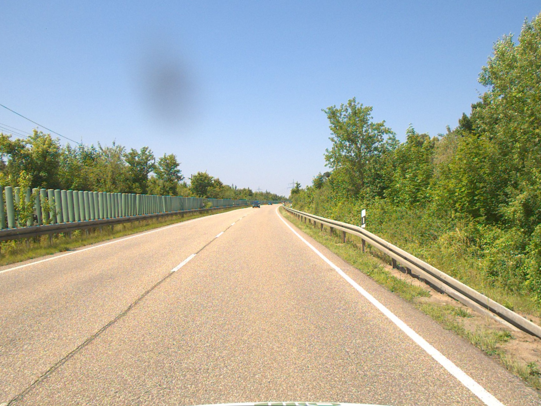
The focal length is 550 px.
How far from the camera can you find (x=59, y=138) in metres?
26.4

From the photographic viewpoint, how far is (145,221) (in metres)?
35.2

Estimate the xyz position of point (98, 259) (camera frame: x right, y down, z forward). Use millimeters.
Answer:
(-4656, 1457, 14799)

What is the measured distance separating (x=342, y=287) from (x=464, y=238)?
7.15 metres

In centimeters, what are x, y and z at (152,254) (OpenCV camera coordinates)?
(-345, 144, 1598)

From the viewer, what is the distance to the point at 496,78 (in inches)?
1140

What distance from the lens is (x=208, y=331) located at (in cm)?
662

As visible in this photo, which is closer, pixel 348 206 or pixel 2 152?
pixel 2 152

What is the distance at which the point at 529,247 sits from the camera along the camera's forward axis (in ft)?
45.5

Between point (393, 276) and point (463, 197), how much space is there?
7772 millimetres

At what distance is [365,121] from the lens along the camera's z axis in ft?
118

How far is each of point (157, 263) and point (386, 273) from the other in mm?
5619

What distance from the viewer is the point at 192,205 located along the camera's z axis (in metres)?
57.1

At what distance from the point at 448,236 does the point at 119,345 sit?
1307cm

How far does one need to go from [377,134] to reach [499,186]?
1947 cm

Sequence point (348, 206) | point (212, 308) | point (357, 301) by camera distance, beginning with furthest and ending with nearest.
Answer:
point (348, 206) > point (357, 301) > point (212, 308)

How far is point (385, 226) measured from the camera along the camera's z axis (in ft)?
81.5

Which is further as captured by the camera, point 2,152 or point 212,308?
point 2,152

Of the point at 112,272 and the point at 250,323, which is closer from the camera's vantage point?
the point at 250,323

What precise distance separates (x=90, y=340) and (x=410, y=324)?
12.9 ft

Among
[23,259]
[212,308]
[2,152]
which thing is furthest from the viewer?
[2,152]

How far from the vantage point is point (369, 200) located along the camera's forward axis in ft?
101

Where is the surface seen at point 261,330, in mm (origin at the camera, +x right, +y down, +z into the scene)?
(-105, 1474, 6633)
